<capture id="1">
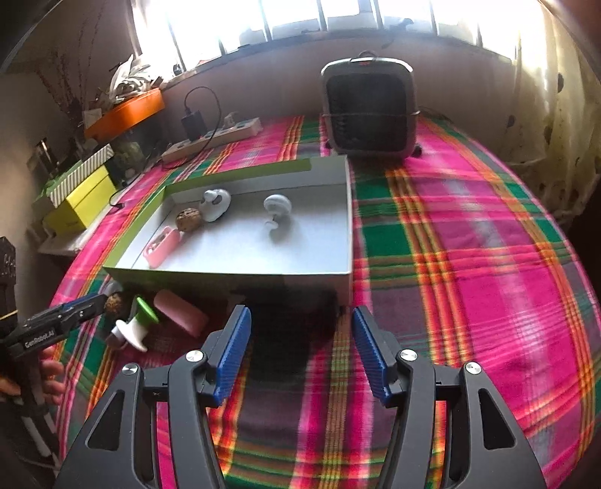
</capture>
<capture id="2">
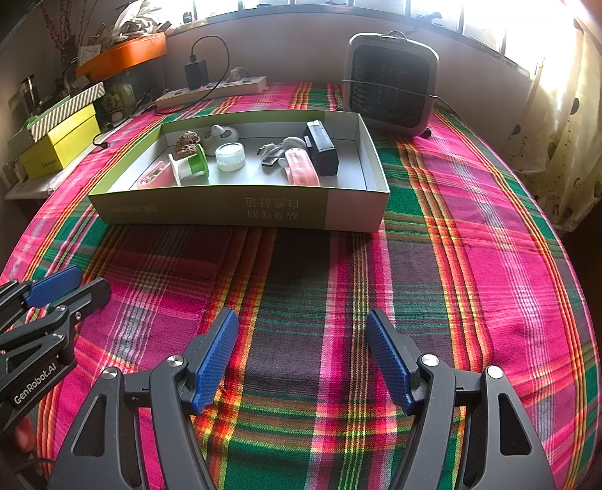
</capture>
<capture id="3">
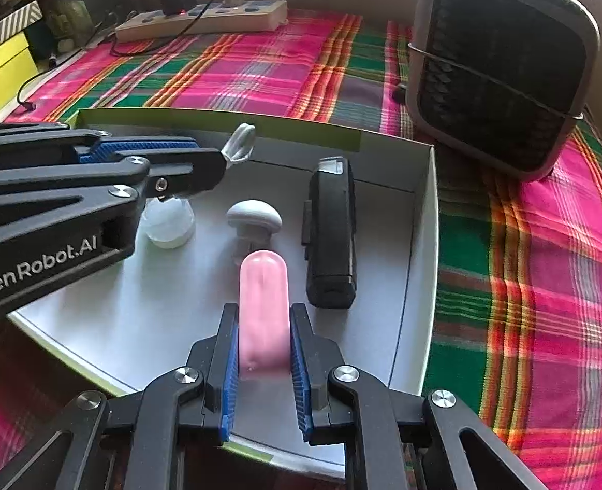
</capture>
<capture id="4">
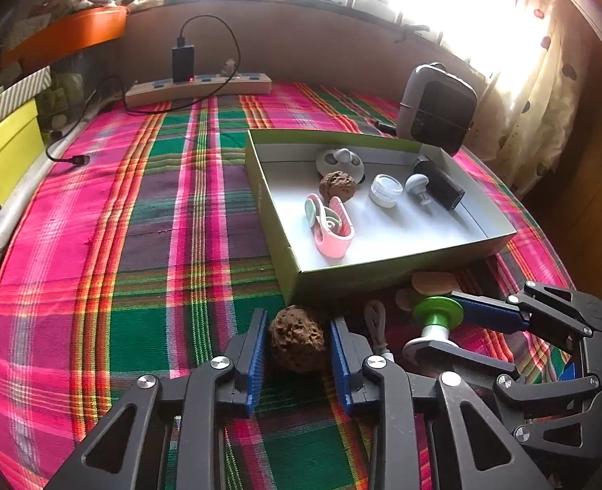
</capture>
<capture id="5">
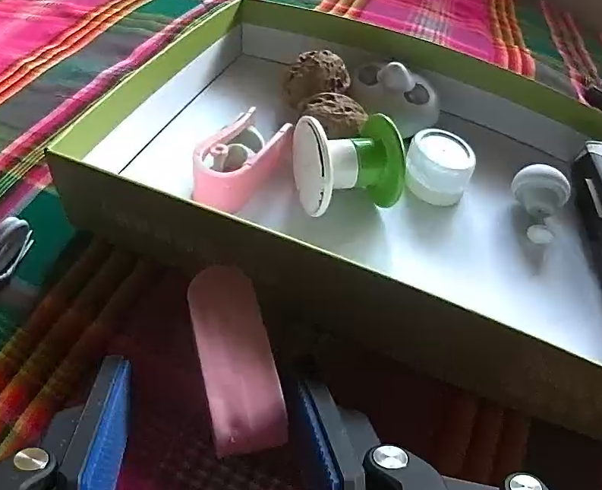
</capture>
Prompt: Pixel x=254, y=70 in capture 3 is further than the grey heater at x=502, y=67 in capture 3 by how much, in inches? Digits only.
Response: 5.1

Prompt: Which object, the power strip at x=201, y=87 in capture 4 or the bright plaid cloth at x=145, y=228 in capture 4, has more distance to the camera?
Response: power strip

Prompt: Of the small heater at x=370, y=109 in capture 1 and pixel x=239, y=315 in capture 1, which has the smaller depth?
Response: pixel x=239, y=315 in capture 1

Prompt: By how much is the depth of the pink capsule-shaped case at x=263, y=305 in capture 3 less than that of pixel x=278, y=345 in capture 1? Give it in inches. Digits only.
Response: 1.2

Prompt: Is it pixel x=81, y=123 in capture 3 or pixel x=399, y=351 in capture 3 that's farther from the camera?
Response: pixel x=81, y=123 in capture 3

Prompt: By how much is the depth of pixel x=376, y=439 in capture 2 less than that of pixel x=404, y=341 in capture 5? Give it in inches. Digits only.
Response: 1.7

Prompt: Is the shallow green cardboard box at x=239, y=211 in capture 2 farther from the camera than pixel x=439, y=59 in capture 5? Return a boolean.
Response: False

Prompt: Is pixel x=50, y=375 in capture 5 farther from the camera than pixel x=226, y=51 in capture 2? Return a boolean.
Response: False

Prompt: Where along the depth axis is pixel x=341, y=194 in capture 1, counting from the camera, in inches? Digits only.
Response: 8.9

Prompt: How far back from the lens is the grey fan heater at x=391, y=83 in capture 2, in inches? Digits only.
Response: 8.8

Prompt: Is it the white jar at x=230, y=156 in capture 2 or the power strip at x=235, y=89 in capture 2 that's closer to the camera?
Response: white jar

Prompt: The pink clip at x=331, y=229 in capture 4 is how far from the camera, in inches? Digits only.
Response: 6.3

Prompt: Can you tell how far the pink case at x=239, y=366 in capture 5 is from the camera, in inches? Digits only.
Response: 4.2

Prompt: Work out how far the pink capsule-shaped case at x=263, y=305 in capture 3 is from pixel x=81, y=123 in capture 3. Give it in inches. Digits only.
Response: 7.8

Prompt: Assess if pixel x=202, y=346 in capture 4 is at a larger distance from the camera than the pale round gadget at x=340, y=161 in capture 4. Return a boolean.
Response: False

